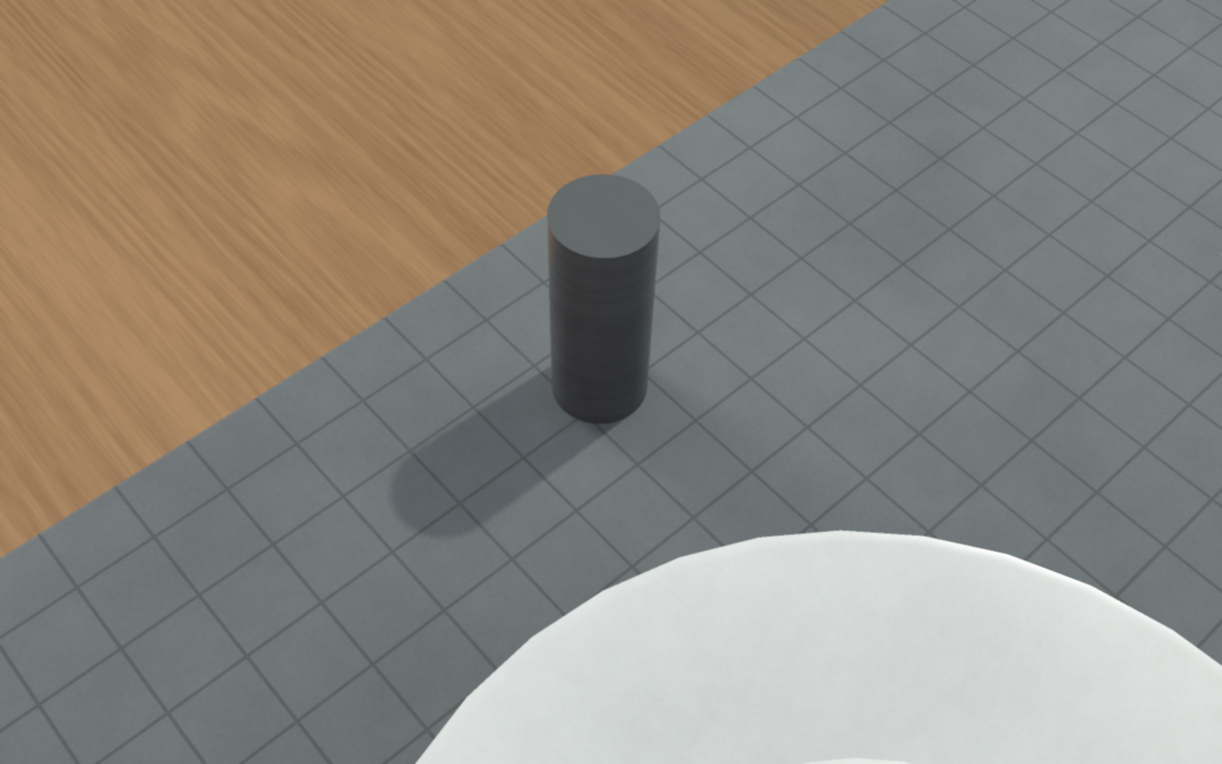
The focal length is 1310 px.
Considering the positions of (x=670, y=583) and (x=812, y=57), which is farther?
(x=812, y=57)

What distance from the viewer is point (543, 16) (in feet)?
4.46

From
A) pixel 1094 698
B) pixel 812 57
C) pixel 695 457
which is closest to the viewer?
pixel 1094 698

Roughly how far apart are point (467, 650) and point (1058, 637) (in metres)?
0.13

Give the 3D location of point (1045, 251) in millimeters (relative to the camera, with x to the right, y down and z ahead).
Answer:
(120, -36, 361)

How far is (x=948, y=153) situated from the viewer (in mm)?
383

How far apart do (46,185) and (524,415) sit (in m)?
1.03

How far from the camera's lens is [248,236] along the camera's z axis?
117.4 centimetres

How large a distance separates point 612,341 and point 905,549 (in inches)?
3.12

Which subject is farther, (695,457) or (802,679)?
(695,457)

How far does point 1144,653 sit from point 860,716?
0.06 m

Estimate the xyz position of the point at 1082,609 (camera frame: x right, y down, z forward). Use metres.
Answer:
(0.099, 0.048, 0.276)

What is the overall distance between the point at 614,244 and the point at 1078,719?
0.452 ft

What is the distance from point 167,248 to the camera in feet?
3.82

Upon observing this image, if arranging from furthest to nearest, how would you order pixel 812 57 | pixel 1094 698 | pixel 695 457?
1. pixel 812 57
2. pixel 695 457
3. pixel 1094 698

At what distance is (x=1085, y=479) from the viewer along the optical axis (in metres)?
0.32

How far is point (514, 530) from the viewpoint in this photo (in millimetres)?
307

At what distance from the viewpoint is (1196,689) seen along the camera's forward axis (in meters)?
0.27

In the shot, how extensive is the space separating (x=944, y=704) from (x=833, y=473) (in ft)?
0.21

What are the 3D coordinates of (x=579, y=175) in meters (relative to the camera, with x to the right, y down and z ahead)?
(-0.030, -0.194, 1.227)

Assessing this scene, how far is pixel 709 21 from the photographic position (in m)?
1.36

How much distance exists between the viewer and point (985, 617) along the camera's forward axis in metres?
0.28
